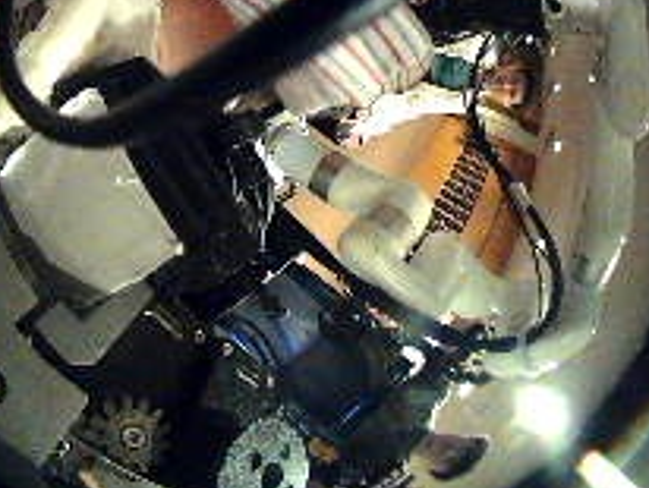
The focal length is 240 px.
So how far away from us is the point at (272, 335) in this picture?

80.9 centimetres

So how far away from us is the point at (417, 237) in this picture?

38.1 centimetres

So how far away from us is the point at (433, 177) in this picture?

509.9 centimetres

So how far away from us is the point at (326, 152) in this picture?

41.2 centimetres

